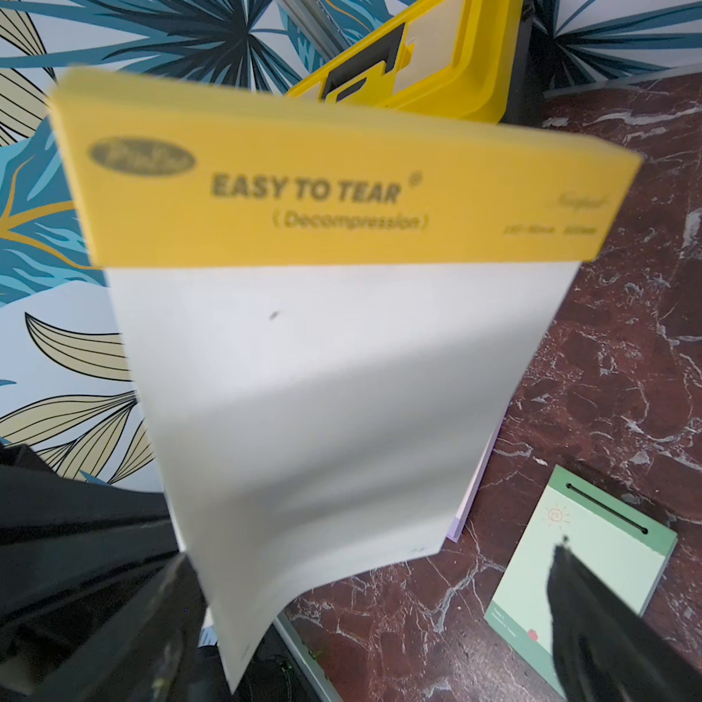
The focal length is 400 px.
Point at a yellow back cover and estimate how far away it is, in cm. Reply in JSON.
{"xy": [215, 176], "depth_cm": 5.3}
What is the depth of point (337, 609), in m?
0.46
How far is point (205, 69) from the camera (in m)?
0.53
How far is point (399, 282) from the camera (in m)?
0.07
